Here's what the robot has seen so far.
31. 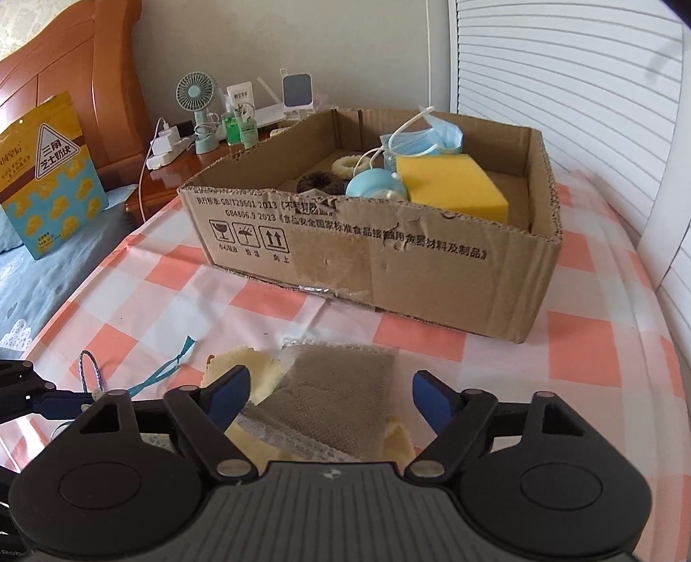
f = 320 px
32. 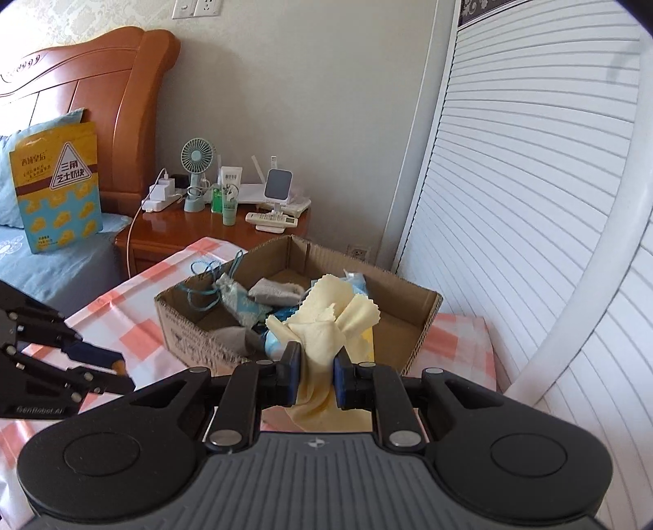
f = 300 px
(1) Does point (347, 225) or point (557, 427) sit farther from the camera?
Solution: point (347, 225)
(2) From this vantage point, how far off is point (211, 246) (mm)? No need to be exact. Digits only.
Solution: 554
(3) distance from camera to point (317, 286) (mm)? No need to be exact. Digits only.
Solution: 177
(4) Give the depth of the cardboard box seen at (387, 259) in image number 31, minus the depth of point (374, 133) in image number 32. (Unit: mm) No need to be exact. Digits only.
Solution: -702
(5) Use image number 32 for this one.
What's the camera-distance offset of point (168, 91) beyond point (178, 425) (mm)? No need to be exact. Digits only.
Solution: 740
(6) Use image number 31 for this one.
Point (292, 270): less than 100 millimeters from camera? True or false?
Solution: False
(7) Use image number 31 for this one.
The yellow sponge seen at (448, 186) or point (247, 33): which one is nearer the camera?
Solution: yellow sponge seen at (448, 186)
